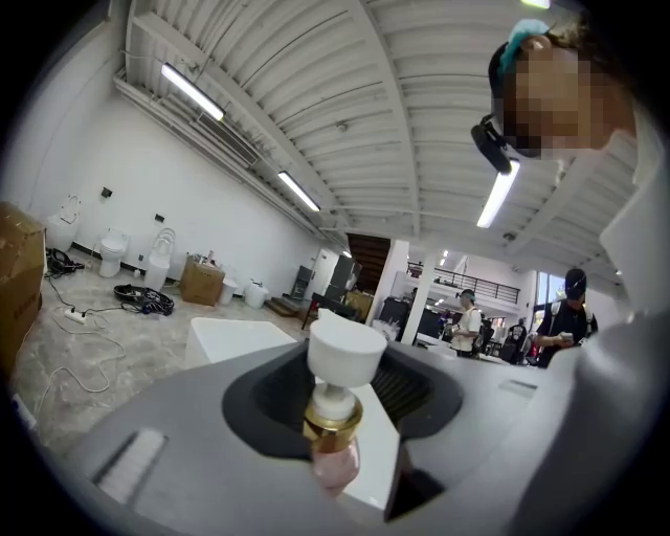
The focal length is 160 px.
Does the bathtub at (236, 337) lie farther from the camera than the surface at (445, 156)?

no

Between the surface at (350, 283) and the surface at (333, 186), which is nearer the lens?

the surface at (333, 186)

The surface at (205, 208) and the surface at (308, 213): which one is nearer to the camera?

the surface at (205, 208)

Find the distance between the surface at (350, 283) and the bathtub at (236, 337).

approximately 3.18 metres

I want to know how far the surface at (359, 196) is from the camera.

approximately 2.82 metres

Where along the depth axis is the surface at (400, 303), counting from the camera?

approximately 3.10 metres

